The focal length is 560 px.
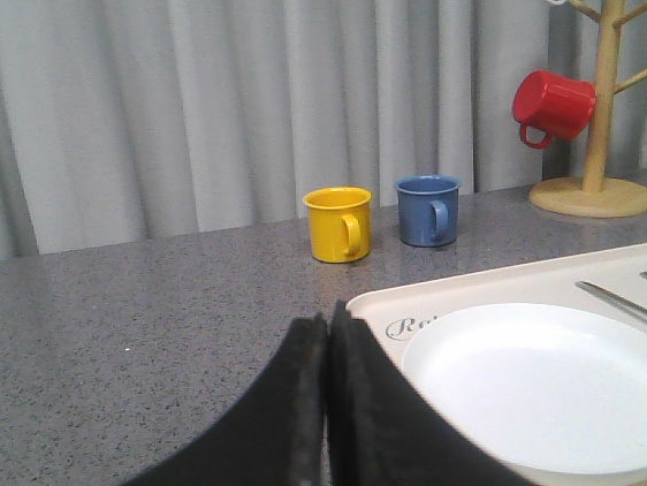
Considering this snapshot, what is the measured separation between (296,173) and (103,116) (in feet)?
0.835

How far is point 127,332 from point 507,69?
616 millimetres

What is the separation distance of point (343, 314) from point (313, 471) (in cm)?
5.6

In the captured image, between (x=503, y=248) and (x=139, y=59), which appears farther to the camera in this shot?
(x=139, y=59)

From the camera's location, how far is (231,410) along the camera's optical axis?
3.22 inches

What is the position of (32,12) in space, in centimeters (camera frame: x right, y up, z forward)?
(-32.9, 26.1, 64.3)

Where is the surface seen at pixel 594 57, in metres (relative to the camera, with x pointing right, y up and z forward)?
(0.387, 0.265, 0.801)

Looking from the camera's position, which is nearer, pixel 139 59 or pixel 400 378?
pixel 400 378

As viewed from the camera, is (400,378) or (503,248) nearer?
(400,378)

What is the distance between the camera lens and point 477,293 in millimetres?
535

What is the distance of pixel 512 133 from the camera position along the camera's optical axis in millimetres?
837

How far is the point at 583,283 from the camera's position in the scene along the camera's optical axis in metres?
0.537

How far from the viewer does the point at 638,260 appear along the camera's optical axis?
22.52 inches

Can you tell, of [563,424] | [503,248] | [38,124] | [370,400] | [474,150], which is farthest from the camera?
[474,150]

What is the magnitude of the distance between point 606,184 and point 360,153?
13.60 inches

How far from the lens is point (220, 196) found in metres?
0.762

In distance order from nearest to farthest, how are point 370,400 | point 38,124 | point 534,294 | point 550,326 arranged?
point 370,400
point 550,326
point 534,294
point 38,124

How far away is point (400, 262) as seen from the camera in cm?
62.5

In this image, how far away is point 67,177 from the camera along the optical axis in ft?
2.339

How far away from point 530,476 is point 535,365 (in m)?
0.118

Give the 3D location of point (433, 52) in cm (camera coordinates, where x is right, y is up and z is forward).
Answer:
(15.4, 26.7, 78.6)

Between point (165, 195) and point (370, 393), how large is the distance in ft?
2.341

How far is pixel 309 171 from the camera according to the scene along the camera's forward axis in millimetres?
780
